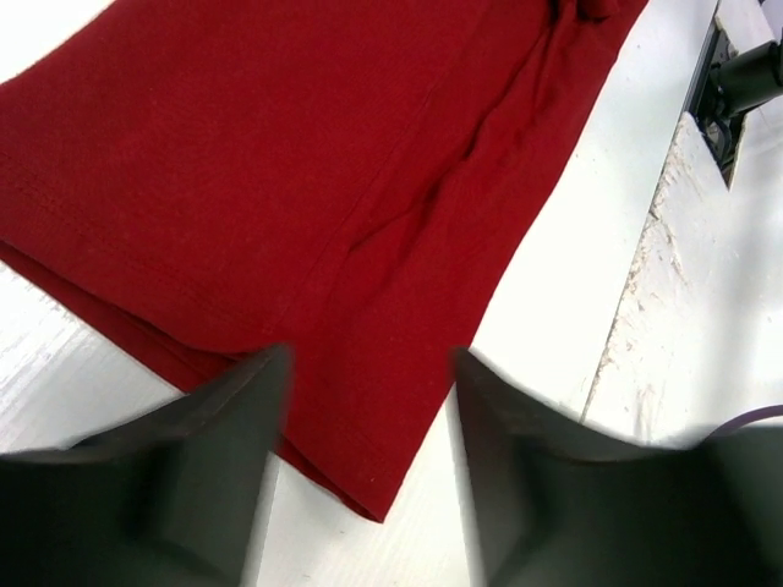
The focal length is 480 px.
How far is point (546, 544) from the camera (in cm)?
6.3
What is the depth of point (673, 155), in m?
0.489
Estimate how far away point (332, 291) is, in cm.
24.1
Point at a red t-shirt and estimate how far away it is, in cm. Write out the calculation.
Location: (305, 184)
Opposite edges: (72, 35), (510, 260)
Size in pixels = √((510 - 72)² + (260 - 35)²) = 492 px
True size ≈ 25.8 cm
Depth = focal length × true size / size in pixels = 480 × 25.8 / 492 = 25.2 cm
